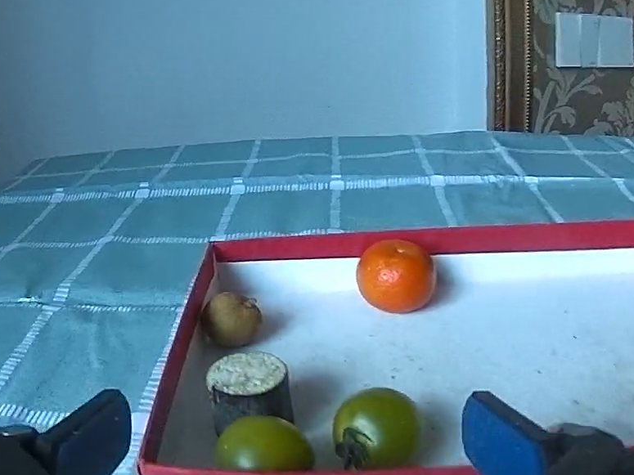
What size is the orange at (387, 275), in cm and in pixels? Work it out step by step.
Actual size ≈ 4.3 cm
Edges: (357, 275), (434, 275)
Size in pixels = 434 - 357 = 77 px
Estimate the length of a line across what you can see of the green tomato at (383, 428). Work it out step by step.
Actual size ≈ 3.3 cm
Edges: (333, 428), (420, 428)
Size in pixels = 420 - 333 = 87 px
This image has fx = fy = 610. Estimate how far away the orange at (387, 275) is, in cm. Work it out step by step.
Distance = focal length × actual size / size in pixels = 610 × 4.3 / 77 = 34.1 cm
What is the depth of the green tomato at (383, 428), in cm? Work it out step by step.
Distance = focal length × actual size / size in pixels = 610 × 3.3 / 87 = 23.1 cm
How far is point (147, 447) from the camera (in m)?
0.205
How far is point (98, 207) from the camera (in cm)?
53.7
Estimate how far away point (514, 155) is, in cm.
60.5
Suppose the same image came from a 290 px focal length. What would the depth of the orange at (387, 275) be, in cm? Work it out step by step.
Distance = focal length × actual size / size in pixels = 290 × 4.3 / 77 = 16.2 cm
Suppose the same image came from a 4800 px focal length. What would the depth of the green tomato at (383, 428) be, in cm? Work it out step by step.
Distance = focal length × actual size / size in pixels = 4800 × 3.3 / 87 = 182.1 cm
